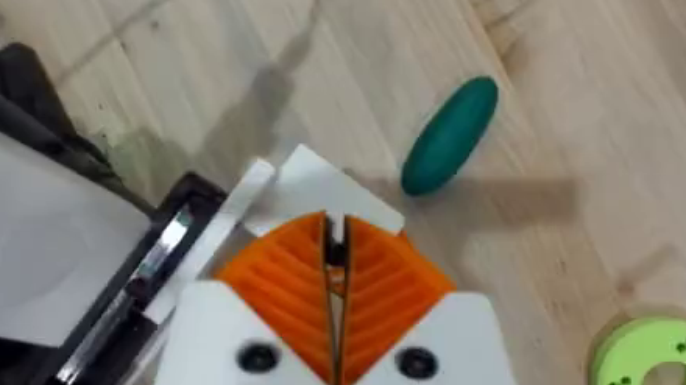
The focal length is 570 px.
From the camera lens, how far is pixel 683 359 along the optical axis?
358 millimetres

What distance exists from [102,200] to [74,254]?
0.80 inches

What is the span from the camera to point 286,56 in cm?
40.0

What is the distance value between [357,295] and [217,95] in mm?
300

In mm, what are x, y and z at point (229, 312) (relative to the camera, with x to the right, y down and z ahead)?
(-25, 26, 124)

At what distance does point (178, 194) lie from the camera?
0.212 metres

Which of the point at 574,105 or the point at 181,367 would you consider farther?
the point at 574,105

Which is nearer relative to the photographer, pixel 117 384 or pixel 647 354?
pixel 117 384

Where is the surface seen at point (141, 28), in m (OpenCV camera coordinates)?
(-0.145, -0.118, 0.409)

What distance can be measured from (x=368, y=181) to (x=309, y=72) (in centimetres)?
8.6

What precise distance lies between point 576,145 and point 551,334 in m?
0.127

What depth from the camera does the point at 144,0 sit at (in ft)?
1.342

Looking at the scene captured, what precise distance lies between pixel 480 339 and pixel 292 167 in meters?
0.124

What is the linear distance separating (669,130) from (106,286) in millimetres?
352

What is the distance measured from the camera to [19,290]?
177mm

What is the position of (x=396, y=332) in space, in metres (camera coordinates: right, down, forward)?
(0.011, 0.030, 0.121)

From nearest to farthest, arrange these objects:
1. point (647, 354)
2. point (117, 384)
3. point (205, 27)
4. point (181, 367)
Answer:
1. point (181, 367)
2. point (117, 384)
3. point (647, 354)
4. point (205, 27)

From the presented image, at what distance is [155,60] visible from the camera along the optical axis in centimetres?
40.8

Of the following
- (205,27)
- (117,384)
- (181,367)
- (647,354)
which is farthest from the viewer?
(205,27)

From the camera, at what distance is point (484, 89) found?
0.368 metres

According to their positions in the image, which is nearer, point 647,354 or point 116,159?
point 647,354

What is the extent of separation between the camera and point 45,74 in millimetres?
414

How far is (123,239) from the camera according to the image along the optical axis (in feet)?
0.665
